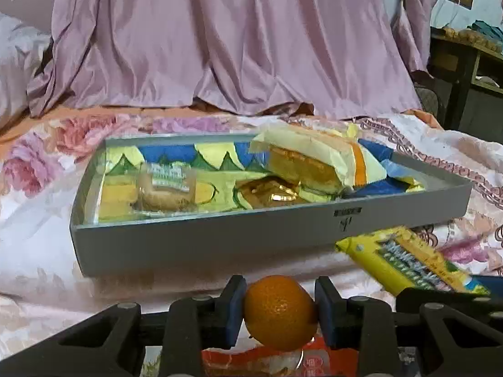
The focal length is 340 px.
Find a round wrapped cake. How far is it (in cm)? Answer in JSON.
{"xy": [166, 188], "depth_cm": 25.4}
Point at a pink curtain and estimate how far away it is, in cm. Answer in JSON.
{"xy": [231, 4], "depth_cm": 76.8}
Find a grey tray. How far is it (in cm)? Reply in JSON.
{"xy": [231, 242], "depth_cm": 21.1}
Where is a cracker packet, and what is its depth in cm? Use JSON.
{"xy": [409, 260], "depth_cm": 18.1}
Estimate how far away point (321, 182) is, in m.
0.332
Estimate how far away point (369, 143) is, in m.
0.466
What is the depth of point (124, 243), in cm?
18.2
